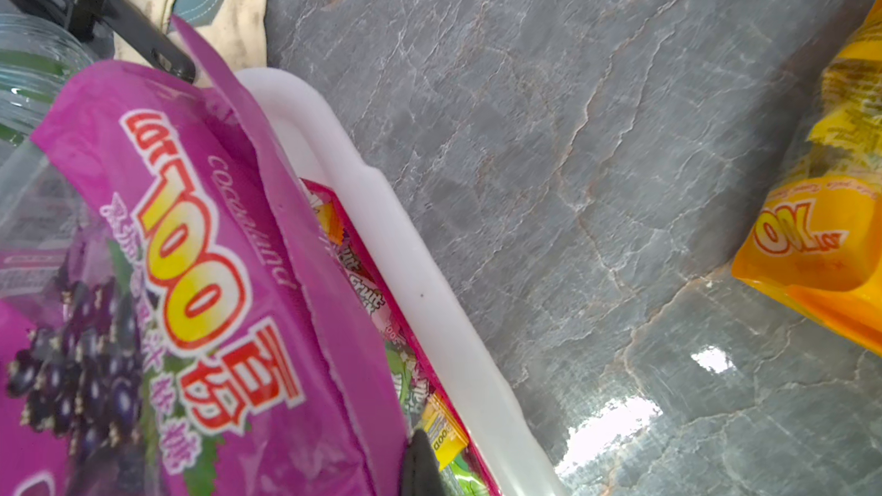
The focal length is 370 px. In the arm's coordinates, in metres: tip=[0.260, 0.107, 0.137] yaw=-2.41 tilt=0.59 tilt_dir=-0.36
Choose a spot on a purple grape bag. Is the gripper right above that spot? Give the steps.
Purple grape bag: at (210, 378)
Where the gripper would land: (461, 351)
Gap right in the picture ≈ -0.026 m
Gap up in the picture ≈ 0.025 m (measured in the arm's xy plane; from this camera angle, the point appears below the landing spot)
Picture right, in the arm's axes = (cos(yaw), sin(yaw)) = (cos(-2.41), sin(-2.41)) = (-0.744, -0.668)
Picture up, in the arm's axes = (-sin(yaw), cos(yaw)) = (0.668, -0.744)
Move = gap right × picture right + gap up × picture up = -0.026 × (-0.744, -0.668) + 0.025 × (0.668, -0.744) = (0.036, -0.001) m
Target = tip + move = (0.260, 0.107) + (0.036, -0.001) = (0.296, 0.106) m
Distance to move = √(0.036² + (-0.001)²) = 0.036 m
Lined up (within 0.02 m)? 0.036 ≥ 0.02, so no
